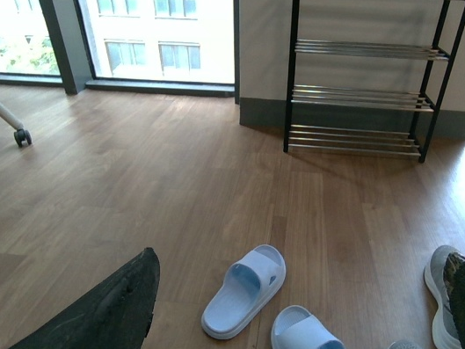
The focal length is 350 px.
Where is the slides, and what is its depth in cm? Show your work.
Position in the image: (244, 289)
Opposite edges: (206, 331), (278, 251)
Span in the image = √((278 - 206)² + (331 - 251)²) = 108 px
Actual span ≈ 21.8 cm
Depth = focal length × actual span / span in the image = 350 × 21.8 / 108 = 70.6 cm
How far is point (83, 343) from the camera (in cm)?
6.5
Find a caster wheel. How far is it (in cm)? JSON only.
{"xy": [21, 136], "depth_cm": 128.5}
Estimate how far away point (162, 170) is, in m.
1.127
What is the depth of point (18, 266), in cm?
76.2
